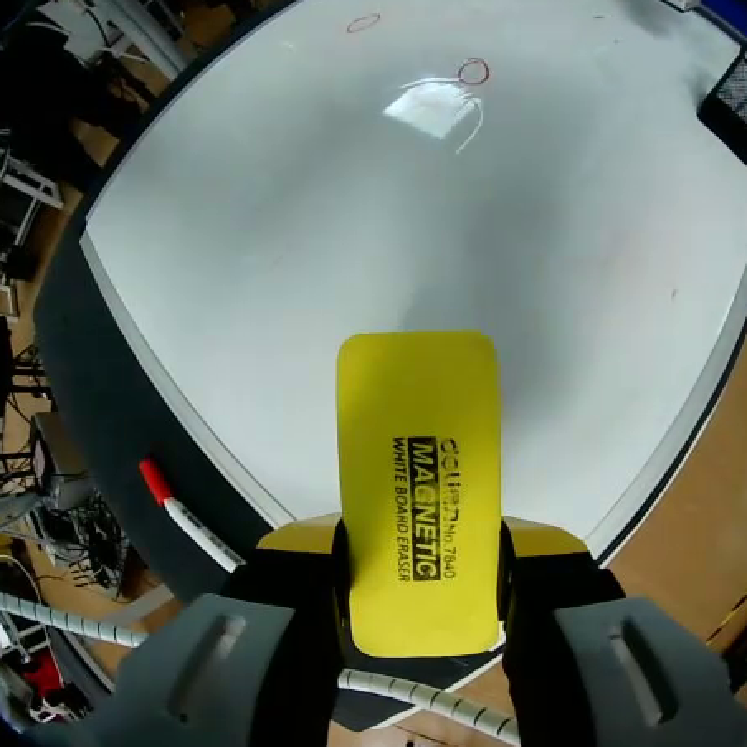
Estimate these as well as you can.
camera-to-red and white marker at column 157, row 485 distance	20 centimetres
